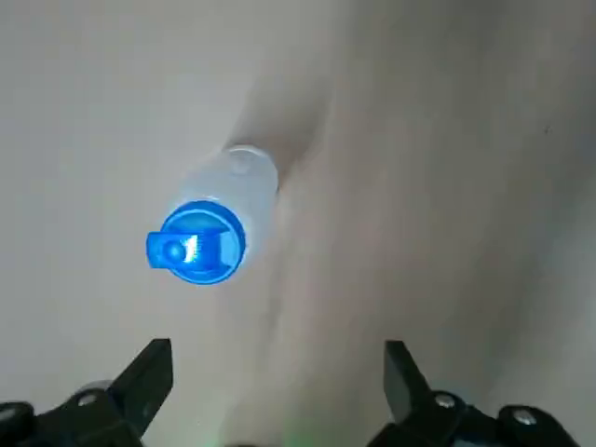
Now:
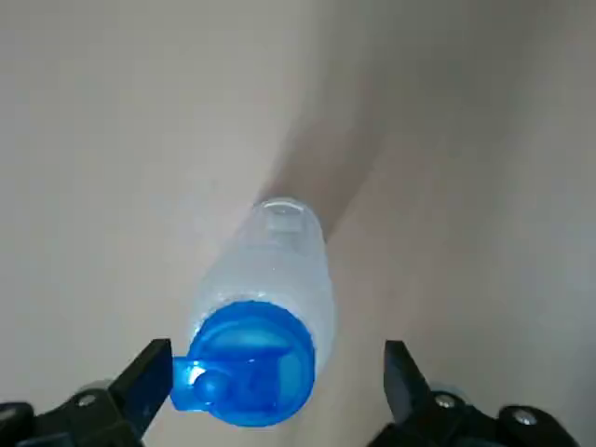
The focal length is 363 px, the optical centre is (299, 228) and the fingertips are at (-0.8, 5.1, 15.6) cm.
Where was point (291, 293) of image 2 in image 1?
[233, 200]
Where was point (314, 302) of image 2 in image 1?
[250, 208]
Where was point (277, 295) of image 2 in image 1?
[222, 199]
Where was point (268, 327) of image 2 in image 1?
[214, 216]
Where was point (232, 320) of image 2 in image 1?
[191, 210]
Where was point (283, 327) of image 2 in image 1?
[223, 217]
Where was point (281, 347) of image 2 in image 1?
[221, 228]
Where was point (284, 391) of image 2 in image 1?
[223, 259]
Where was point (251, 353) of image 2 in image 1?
[202, 230]
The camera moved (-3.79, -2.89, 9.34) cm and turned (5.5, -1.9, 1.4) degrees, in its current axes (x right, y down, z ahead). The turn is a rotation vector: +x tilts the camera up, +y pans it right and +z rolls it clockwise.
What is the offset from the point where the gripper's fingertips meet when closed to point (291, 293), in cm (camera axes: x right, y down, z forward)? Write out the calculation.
Same point in image 1: (233, 200)
Lens distortion: small
Corrected for the turn = (233, 200) rotated by (-5.5, 1.9, -1.4) degrees = (245, 236)
Shift in y = 236 - 293 = -57 px
Pixels from centre = 236 - 228 = 8 px
Depth = (focal length × move down - pixels from centre × move ahead) / shift = (363 × (-2.89) - 8 × 9.34) / (-57) = (-1049.07 - 74.72) / (-57) = -1123.79 / (-57) = 19.7 cm
Right of the camera = (x - centre x) × depth / focal length = (291 - 299) × 19.7 / 363 = -0.4 cm
Down from the camera = (y - centre y) × depth / focal length = (293 - 228) × 19.7 / 363 = 3.5 cm
Offset = (right, down, depth) - fingertips = (-0.4, 3.5, 19.7) - (-0.8, 5.1, 15.6) = (0.4, -1.6, 4.1) cm
Between the fingers? no
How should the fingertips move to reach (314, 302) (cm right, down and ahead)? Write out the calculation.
Same point in image 1: (250, 208)
Lens distortion: small
Corrected for the turn = (250, 208) rotated by (-5.5, 1.9, -1.4) degrees = (262, 244)
Shift in y = 244 - 302 = -58 px
Pixels from centre = 244 - 228 = 16 px
Depth = (focal length × move down - pixels from centre × move ahead) / shift = (363 × (-2.89) - 16 × 9.34) / (-58) = (-1049.07 - 149.44) / (-58) = -1198.51 / (-58) = 20.7 cm
Right of the camera = (x - centre x) × depth / focal length = (314 - 299) × 20.7 / 363 = 0.9 cm
Down from the camera = (y - centre y) × depth / focal length = (302 - 228) × 20.7 / 363 = 4.2 cm
Offset = (right, down, depth) - fingertips = (0.9, 4.2, 20.7) - (-0.8, 5.1, 15.6) = (1.7, -0.9, 5.1) cm
Between the fingers? no
